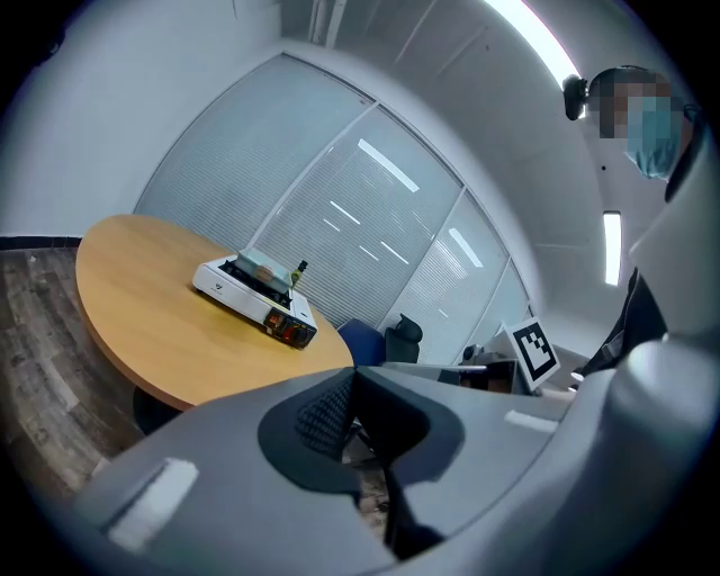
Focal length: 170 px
is point x=343, y=131 nearer to camera compared to point x=515, y=271
Answer: yes
What is the depth value of point x=430, y=146? Round it. Say it as you would aloud.
Answer: one hundred sixteen centimetres
Give me the difference in range between point x=457, y=342 and point x=447, y=252, the first being farther. Round it. Say it as you would aloud.
Answer: twenty-four centimetres
